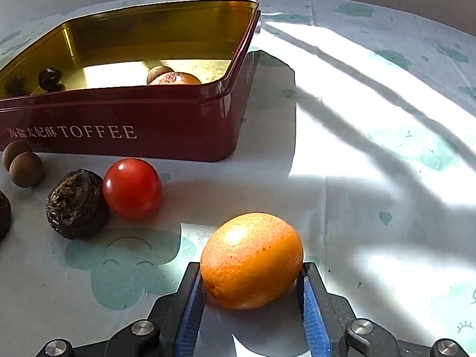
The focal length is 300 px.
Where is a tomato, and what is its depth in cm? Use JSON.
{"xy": [132, 188], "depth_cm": 13.1}
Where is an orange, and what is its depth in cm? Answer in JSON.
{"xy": [251, 260], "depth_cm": 10.3}
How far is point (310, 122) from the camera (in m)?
0.197
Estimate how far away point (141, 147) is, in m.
0.170
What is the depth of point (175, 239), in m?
0.141
